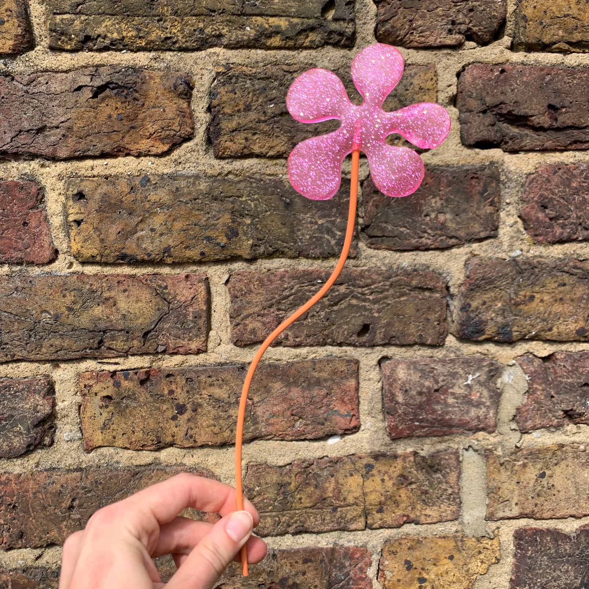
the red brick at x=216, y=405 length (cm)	21.6
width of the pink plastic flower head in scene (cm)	9.3
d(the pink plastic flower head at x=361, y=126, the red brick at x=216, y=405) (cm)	23.7
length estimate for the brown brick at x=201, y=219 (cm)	21.0
